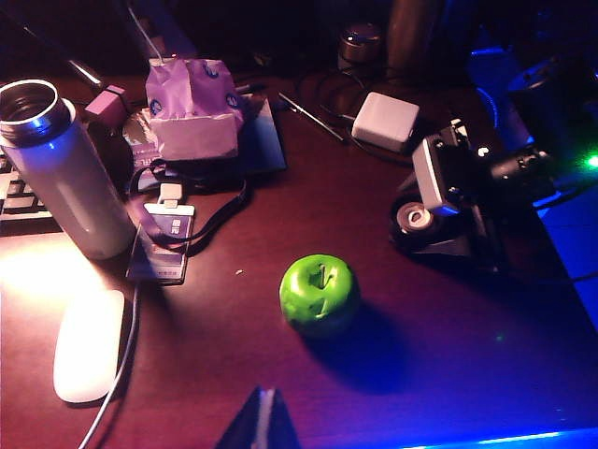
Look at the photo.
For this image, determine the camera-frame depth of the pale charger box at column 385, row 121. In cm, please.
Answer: 59.4 centimetres
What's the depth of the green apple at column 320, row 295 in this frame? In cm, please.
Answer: 39.5 centimetres
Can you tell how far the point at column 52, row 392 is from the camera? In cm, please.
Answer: 40.5 centimetres
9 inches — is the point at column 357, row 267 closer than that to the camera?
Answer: no
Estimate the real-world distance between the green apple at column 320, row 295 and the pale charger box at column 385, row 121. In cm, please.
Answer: 30.6 centimetres
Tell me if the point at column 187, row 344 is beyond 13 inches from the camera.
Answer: yes
